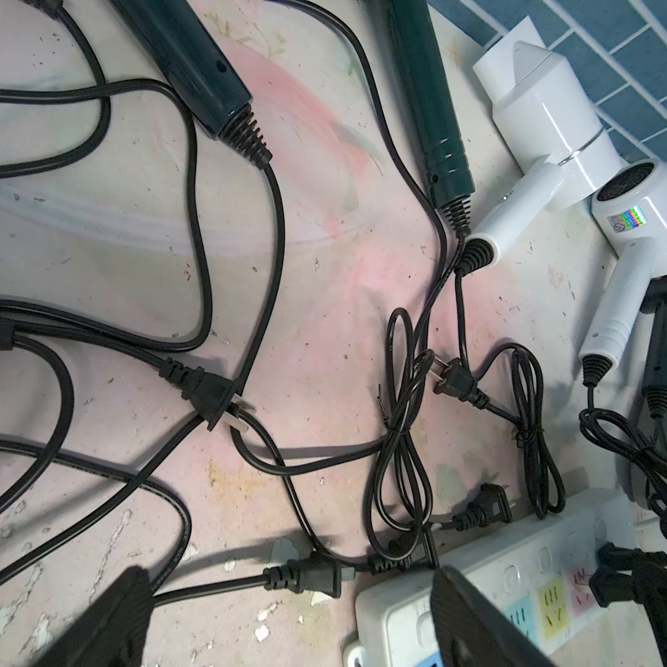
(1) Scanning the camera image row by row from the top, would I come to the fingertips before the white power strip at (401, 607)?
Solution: Yes
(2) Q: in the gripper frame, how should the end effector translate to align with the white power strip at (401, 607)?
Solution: Right by 6.1 cm and down by 12.5 cm
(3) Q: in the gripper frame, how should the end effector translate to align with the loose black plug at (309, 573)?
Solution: Right by 0.9 cm and down by 9.6 cm
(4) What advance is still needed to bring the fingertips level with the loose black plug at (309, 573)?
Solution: Roughly 6.6 cm
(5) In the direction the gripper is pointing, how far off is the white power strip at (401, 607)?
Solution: Roughly 6.7 cm
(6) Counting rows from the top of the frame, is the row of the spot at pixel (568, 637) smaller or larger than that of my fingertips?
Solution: Larger
